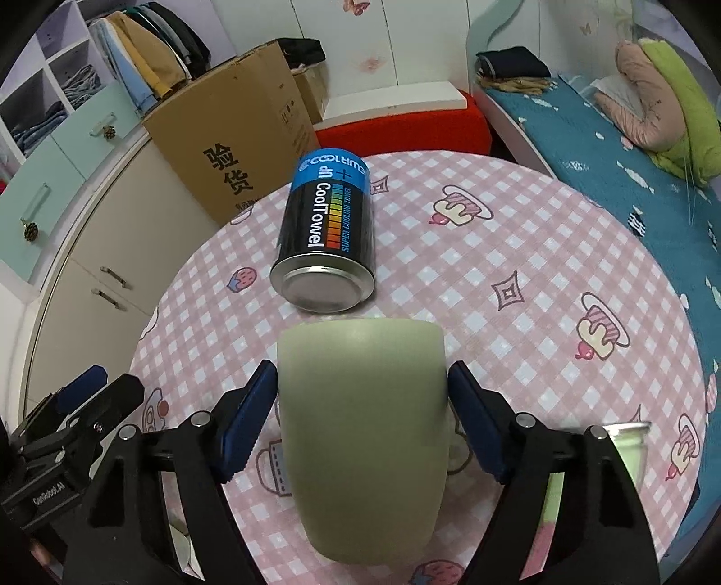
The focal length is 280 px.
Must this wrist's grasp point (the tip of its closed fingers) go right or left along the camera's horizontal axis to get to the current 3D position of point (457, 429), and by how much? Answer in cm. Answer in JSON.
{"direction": "right", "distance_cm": 5.4}

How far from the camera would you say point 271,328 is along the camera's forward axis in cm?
20.3

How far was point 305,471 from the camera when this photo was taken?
97 mm

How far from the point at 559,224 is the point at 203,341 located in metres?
0.324

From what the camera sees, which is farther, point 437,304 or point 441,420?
point 437,304

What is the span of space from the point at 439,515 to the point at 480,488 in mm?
28

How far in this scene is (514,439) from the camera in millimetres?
66

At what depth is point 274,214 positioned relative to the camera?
27.0 centimetres

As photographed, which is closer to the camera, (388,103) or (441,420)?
(441,420)

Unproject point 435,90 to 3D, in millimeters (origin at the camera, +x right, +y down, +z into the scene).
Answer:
(349, -935, 1002)

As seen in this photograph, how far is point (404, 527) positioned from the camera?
0.090 meters

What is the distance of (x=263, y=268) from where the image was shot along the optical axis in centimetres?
23.6

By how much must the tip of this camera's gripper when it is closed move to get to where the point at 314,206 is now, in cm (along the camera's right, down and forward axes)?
(-2.9, -8.8, 3.2)

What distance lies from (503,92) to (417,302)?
4.039 feet

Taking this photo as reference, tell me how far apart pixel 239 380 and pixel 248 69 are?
2.493 feet

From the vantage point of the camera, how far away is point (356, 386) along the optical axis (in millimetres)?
97

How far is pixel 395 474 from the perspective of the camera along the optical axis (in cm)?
9.2

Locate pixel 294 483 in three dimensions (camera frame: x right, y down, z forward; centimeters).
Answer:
(-3.0, 8.6, 10.2)

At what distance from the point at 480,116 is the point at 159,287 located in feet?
4.533

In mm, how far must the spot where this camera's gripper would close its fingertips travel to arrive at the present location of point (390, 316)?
63

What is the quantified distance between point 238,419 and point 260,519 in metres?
0.127

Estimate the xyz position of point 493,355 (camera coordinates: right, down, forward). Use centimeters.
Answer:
(8.3, 3.9, 15.6)

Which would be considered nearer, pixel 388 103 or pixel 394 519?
pixel 394 519

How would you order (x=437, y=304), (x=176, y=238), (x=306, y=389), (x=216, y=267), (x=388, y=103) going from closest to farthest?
1. (x=306, y=389)
2. (x=437, y=304)
3. (x=216, y=267)
4. (x=176, y=238)
5. (x=388, y=103)

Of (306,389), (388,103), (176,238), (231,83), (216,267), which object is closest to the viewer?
(306,389)

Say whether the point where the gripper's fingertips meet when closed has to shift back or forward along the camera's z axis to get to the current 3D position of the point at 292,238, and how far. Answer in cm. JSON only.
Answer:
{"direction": "forward", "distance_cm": 2.4}

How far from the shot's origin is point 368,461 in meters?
0.092
